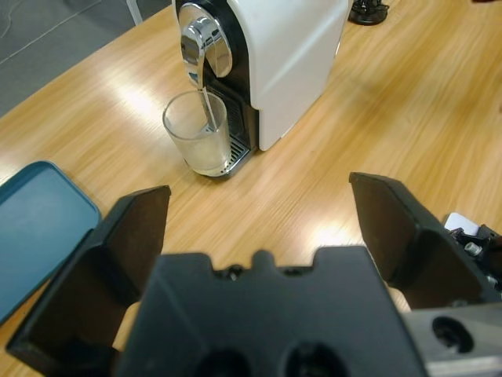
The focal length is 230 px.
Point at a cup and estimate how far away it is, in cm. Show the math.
Pixel: (212, 139)
Edges: (192, 91), (200, 173)
Apparent span = √((200 − 192)² + (173 − 91)²) = 82 px
True span ≈ 10.2 cm
Depth = focal length × true span / apparent span = 230 × 10.2 / 82 = 28.6 cm
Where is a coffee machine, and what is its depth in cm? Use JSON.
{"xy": [262, 54], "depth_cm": 21.7}
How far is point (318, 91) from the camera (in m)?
0.393
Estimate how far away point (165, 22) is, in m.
0.501
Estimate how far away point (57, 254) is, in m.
0.309
